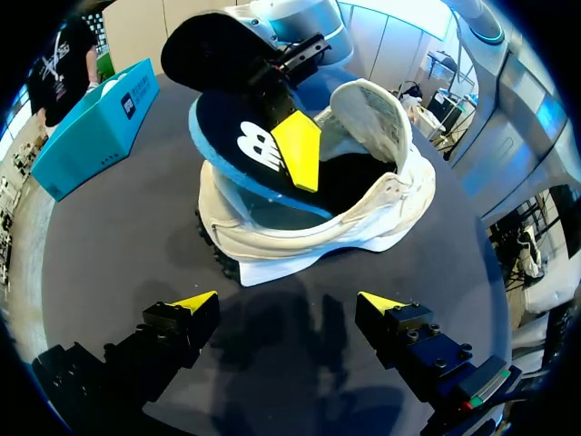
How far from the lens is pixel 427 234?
221 millimetres

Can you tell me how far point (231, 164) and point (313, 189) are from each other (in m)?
0.045

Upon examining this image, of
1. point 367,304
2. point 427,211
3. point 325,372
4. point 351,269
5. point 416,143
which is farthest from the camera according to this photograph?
point 416,143

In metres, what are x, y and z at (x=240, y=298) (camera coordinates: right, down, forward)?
(-0.048, 0.075, 0.176)

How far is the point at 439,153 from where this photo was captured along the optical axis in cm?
31.8

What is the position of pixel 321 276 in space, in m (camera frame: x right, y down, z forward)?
(0.034, 0.056, 0.191)

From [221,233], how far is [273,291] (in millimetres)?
95

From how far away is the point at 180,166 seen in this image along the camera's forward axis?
249mm

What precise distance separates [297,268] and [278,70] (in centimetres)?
16.9

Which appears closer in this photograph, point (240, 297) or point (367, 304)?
point (367, 304)

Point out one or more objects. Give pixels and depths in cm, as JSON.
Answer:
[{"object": "insole", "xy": [237, 136], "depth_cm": 7.4}]

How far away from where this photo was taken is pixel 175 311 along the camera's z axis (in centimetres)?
6.3

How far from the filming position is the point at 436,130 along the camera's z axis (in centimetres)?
145.7

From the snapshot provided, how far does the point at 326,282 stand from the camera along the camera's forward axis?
0.619 ft

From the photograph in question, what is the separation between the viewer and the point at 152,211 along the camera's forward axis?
0.697 ft

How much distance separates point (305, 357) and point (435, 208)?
0.930ft

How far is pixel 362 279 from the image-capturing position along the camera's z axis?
0.191m

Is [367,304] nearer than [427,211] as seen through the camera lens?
Yes
